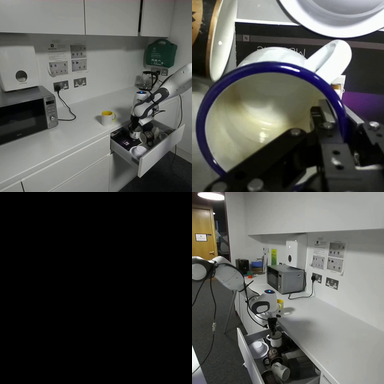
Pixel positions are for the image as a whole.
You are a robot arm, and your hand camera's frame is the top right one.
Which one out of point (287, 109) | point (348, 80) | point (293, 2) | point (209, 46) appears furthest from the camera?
point (348, 80)

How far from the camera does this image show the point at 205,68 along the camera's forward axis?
0.175 meters

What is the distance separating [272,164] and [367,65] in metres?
0.204

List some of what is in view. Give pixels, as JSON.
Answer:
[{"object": "blue-rimmed white mug", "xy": [265, 110]}]

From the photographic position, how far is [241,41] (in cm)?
24.8

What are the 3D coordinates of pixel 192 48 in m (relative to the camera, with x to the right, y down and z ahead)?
(-0.071, -0.035, 0.165)

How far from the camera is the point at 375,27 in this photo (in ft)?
0.797

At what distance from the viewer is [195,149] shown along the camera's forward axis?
11.62 inches

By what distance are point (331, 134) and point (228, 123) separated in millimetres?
102

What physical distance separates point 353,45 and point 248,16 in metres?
0.121

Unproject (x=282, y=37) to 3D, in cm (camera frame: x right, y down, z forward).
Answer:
(-0.6, -6.6, 24.7)

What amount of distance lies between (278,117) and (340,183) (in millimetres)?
133

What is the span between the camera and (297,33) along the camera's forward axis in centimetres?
24.6

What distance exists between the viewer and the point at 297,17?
0.775 feet

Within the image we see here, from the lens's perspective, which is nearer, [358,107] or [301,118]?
[301,118]

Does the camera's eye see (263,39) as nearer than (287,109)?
No

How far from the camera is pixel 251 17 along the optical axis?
24.0 centimetres

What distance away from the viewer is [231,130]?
188mm
